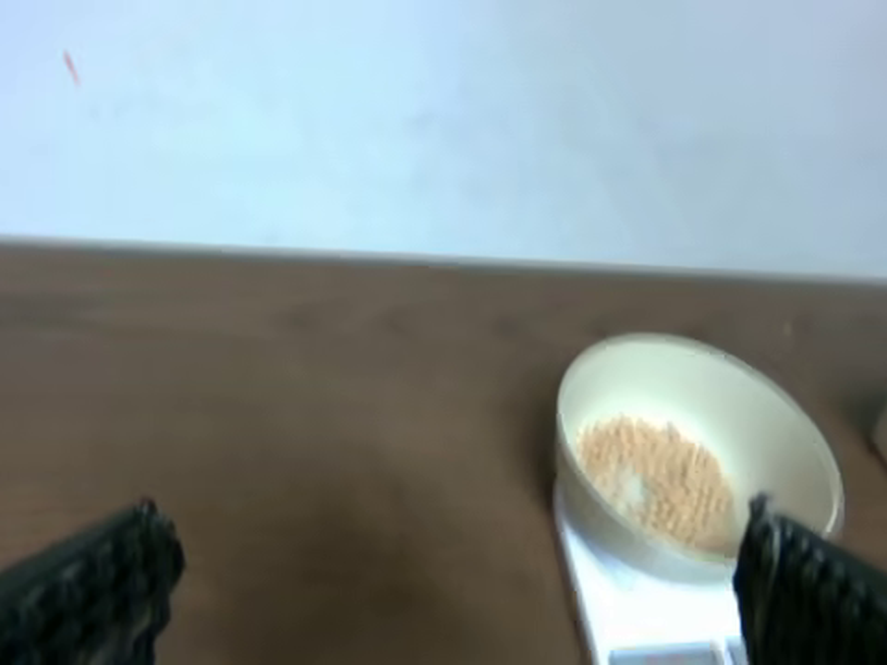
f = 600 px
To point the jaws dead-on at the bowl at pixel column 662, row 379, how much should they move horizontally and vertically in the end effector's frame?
right by 0.141 metres / down by 0.144 metres
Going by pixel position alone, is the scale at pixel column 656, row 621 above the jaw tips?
no
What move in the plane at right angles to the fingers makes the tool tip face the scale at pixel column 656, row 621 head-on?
right by 0.113 metres / down by 0.232 metres
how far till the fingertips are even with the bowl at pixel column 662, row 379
roughly 0.296 metres
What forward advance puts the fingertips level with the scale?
roughly 0.168 metres
